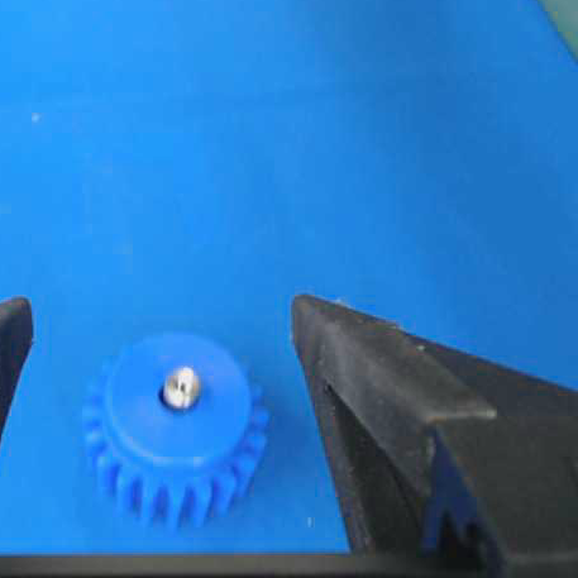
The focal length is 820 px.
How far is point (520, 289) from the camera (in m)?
0.358
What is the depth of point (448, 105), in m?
0.417
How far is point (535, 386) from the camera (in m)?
0.096
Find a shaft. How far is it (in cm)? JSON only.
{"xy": [181, 388], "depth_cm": 26.9}
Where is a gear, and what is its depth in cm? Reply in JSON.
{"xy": [173, 442], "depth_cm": 26.2}
